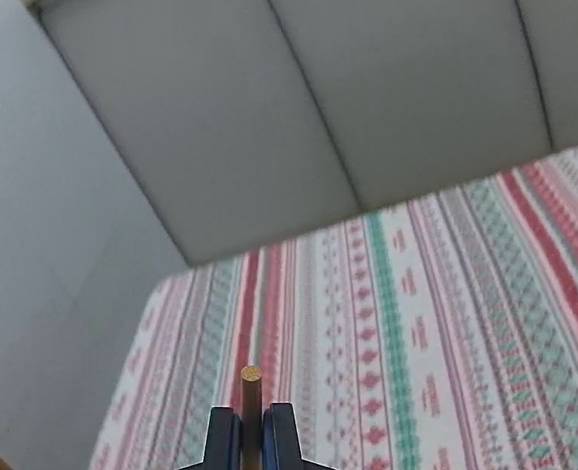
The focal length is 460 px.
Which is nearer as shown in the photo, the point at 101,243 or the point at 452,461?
the point at 452,461

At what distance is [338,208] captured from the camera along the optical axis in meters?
0.997

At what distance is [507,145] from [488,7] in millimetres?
261

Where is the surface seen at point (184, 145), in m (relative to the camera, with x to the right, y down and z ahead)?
(-0.190, -0.165, 0.940)

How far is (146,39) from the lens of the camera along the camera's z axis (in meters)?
0.838

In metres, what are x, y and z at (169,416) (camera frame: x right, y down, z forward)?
(-0.112, 0.172, 0.467)

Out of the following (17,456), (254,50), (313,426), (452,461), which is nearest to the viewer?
(452,461)

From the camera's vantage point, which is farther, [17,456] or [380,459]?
[17,456]

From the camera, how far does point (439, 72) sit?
850mm

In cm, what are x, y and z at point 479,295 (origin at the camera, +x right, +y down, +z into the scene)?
(16.6, 5.0, 43.2)

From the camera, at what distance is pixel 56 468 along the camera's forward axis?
0.610 metres

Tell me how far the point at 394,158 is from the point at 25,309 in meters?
0.669

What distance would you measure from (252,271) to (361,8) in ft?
1.577

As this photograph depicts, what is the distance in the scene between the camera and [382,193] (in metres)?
0.976

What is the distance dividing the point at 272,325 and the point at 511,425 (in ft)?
0.874

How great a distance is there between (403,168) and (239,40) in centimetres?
37.1

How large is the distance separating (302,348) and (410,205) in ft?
0.720

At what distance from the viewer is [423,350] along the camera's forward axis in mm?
412

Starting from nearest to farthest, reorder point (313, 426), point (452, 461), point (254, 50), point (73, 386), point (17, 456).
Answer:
point (452, 461) < point (313, 426) < point (17, 456) < point (73, 386) < point (254, 50)

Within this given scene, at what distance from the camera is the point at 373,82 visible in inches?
34.12

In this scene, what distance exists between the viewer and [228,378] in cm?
48.1

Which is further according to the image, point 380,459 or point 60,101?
point 60,101

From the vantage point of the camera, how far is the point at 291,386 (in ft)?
1.444
